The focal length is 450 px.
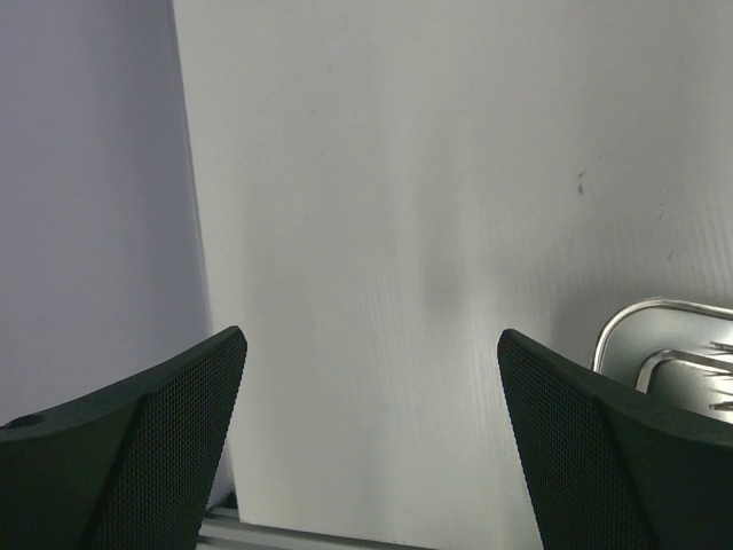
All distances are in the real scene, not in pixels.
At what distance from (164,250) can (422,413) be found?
259 millimetres

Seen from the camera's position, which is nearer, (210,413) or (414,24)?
(210,413)

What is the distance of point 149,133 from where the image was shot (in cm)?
38.1

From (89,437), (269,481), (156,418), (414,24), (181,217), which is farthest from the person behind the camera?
(181,217)

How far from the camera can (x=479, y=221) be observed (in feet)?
0.929

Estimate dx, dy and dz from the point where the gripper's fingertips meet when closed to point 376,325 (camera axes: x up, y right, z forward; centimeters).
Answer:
(-1.3, 0.3, 16.6)

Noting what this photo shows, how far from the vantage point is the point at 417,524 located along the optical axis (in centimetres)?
31.5

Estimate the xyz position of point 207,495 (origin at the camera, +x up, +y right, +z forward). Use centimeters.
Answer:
(-5.8, -4.5, 11.9)

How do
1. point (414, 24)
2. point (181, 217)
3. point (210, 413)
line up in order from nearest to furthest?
point (210, 413)
point (414, 24)
point (181, 217)

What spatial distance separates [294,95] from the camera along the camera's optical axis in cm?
32.6

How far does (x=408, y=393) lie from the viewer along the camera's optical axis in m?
0.310

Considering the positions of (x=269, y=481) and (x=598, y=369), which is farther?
(x=269, y=481)

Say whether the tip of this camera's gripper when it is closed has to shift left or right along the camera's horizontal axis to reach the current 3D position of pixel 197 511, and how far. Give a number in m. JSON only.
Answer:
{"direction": "left", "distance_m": 0.043}

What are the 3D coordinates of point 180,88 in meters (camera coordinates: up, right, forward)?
(0.163, -0.167, 0.382)

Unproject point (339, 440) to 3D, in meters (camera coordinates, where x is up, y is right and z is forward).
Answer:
(-0.121, -0.026, 0.333)

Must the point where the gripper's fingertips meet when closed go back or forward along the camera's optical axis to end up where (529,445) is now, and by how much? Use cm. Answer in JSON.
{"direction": "back", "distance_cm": 2.8}

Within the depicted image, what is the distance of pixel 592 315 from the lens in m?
0.262

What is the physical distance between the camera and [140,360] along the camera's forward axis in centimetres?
36.3

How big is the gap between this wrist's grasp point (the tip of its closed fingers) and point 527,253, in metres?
0.161

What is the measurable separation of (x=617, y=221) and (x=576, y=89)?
0.080 metres

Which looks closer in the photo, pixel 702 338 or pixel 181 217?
pixel 702 338

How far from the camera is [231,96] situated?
1.138ft

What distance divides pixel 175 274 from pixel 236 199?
0.101 meters

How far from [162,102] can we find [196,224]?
10.9 cm

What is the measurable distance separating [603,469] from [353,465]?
0.275 meters

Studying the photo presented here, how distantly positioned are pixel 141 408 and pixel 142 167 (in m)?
0.348

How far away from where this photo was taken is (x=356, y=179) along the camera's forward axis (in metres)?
0.312
